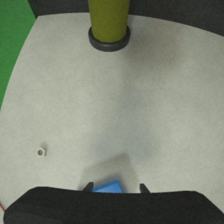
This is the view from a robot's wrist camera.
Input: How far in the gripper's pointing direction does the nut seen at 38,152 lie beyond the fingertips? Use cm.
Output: about 10.6 cm
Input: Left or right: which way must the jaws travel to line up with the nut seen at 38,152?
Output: left
